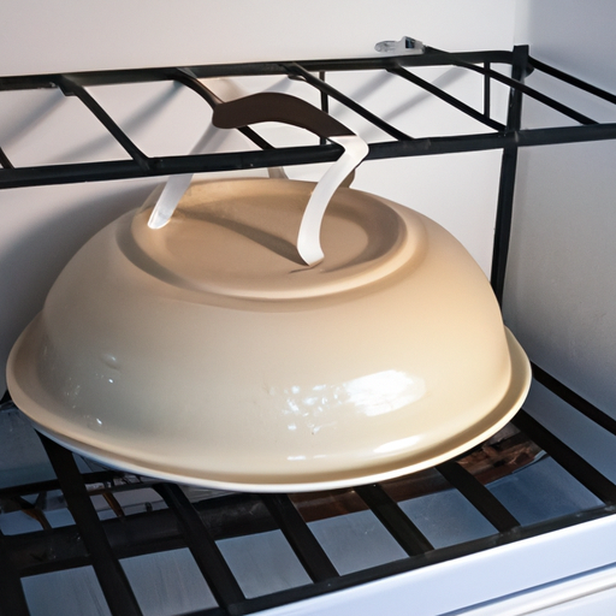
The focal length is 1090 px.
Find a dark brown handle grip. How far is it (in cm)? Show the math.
Position in the image: (277, 113)
Opposite edges: (214, 107), (354, 134)
Span in pixels = sqrt((354 - 214)^2 + (134 - 107)^2) = 143 px
True span ≈ 8.1 cm
Distance = focal length * true span / span in pixels = 1090 * 8.1 / 143 = 61.7 cm
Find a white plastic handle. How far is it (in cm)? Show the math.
Position in the image: (290, 117)
Opposite edges: (167, 182), (367, 150)
Span in pixels = sqrt((367 - 167)^2 + (182 - 150)^2) = 203 px
True span ≈ 11.5 cm
Distance = focal length * true span / span in pixels = 1090 * 11.5 / 203 = 61.7 cm
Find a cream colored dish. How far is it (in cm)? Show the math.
Position in the image: (268, 345)
Opposite edges: (16, 345), (517, 345)
Span in pixels = 517 - 16 = 501 px
True span ≈ 27.3 cm
Distance = focal length * true span / span in pixels = 1090 * 27.3 / 501 = 59.4 cm
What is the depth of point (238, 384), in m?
0.570
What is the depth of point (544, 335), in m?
0.843
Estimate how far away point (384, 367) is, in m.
0.577
